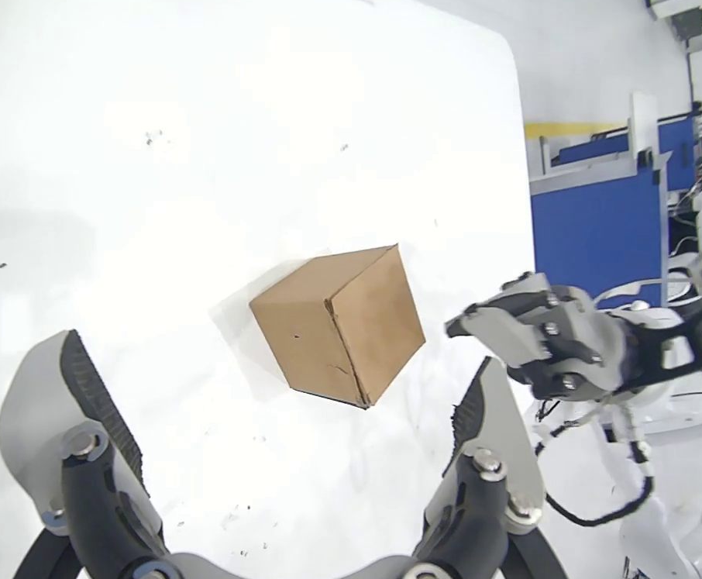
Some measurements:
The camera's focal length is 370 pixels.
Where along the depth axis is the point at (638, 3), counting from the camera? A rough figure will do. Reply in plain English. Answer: Around 524 cm.
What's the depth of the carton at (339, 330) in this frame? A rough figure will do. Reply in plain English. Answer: Its depth is about 22 cm.
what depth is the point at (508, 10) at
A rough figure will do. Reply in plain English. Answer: It's roughly 251 cm from the lens.
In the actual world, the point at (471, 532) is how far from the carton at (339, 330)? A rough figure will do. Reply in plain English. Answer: 16 cm
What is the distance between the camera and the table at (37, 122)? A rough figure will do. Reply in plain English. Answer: Its depth is about 18 cm.
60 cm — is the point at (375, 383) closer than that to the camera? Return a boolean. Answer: true
